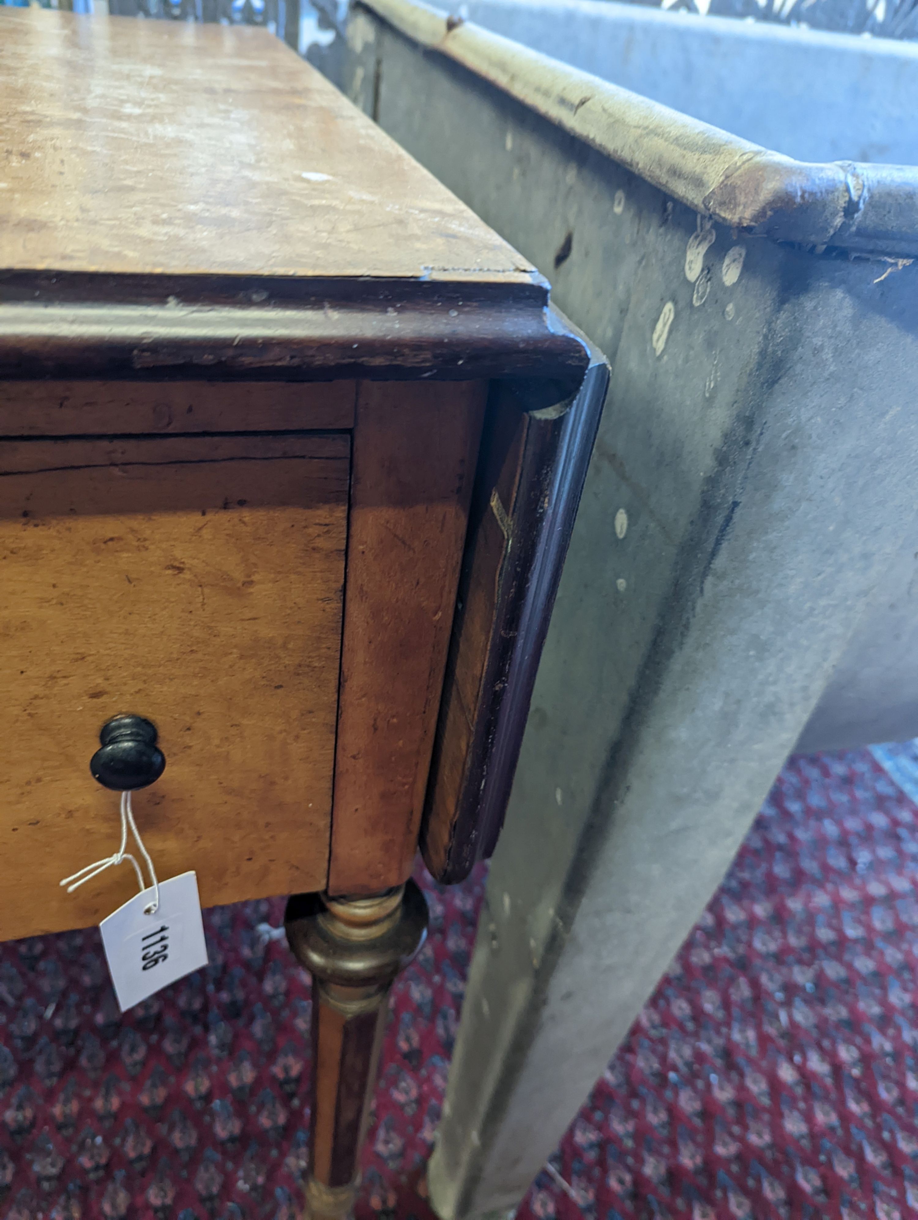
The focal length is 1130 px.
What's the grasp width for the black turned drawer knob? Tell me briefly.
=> Approximately 0.8 inches.
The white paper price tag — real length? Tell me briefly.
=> I'd put the white paper price tag at 1.8 inches.
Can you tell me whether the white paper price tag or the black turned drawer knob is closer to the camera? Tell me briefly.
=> The black turned drawer knob is closer to the camera.
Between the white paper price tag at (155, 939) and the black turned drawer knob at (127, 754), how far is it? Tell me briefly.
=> Around 3.1 inches.
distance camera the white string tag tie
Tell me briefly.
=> Close to 12.6 inches.
